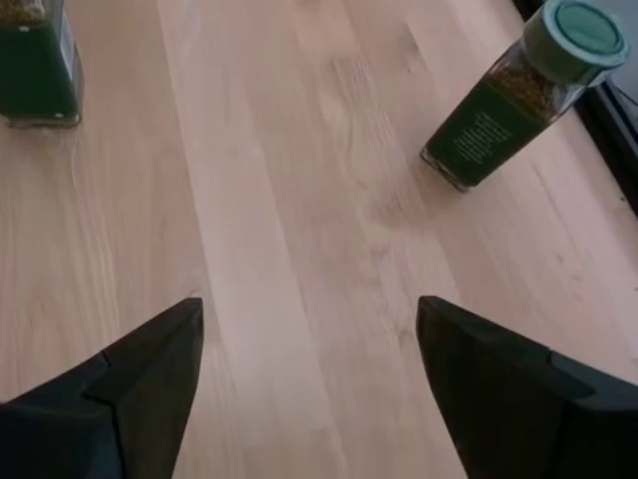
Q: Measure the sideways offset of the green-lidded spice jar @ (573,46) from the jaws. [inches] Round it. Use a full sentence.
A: With respect to the gripper tips, the lateral displacement of the green-lidded spice jar @ (573,46) is 5 in right.
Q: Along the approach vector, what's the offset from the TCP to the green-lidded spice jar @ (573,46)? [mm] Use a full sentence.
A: Looking down the gripper's axis, the fingertips are behind the green-lidded spice jar @ (573,46) by 110 mm.
